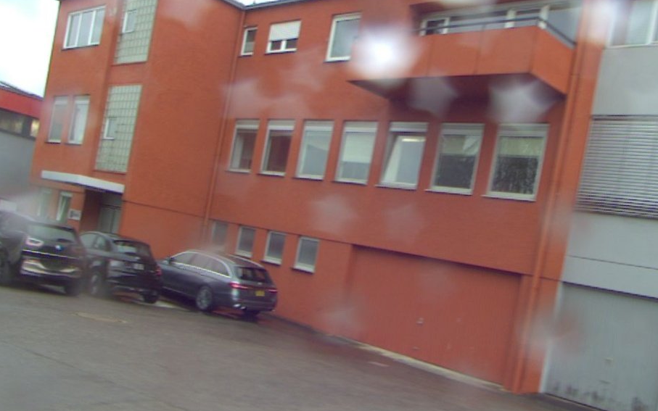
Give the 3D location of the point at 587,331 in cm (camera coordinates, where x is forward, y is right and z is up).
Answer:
(1520, 567, -265)

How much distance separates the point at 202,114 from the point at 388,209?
8.48 m

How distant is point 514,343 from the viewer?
15.5 meters

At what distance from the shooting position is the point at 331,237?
20.2 meters

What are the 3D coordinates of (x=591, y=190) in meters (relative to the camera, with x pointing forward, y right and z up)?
(15.52, 5.78, 0.32)

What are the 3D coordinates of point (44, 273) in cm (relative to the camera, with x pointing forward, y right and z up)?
(1545, -598, -141)

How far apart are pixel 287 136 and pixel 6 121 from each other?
640 inches

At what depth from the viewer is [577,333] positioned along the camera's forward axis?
15345 mm

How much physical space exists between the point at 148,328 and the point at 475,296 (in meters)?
7.80

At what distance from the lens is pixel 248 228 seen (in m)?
23.2

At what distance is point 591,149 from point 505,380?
5303 mm

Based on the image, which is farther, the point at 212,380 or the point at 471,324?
the point at 471,324

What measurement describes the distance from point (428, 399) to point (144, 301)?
10.4m

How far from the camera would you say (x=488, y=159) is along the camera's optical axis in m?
16.9

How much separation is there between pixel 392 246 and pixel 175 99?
9330 millimetres

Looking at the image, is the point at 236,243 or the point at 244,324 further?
the point at 236,243

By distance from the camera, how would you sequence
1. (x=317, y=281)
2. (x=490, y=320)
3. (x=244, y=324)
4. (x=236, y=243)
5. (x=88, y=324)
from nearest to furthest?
(x=88, y=324) → (x=490, y=320) → (x=244, y=324) → (x=317, y=281) → (x=236, y=243)

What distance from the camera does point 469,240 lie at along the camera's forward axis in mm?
16818

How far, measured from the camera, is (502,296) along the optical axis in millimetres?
16155

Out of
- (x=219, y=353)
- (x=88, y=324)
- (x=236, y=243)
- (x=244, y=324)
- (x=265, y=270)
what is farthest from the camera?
(x=236, y=243)

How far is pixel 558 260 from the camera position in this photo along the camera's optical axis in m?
15.6

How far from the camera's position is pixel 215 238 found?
24.6 m

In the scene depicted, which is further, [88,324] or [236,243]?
[236,243]
